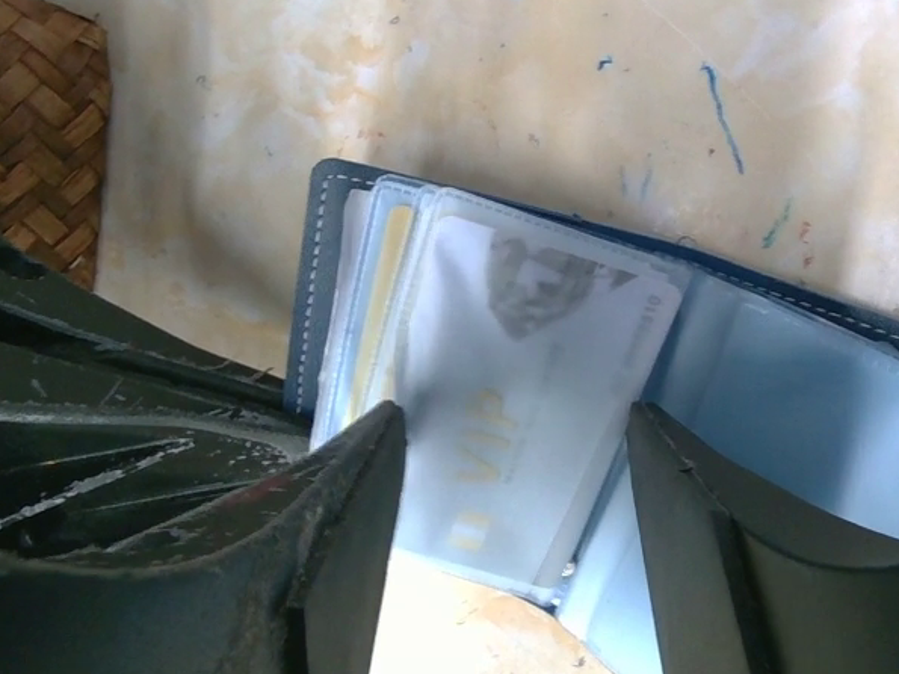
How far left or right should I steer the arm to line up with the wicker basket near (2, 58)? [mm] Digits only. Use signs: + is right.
-139
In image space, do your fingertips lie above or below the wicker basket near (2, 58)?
below
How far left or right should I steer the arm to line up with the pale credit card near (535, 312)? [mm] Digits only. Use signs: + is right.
3
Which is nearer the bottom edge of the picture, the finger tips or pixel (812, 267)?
the finger tips
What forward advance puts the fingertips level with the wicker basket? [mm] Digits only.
85
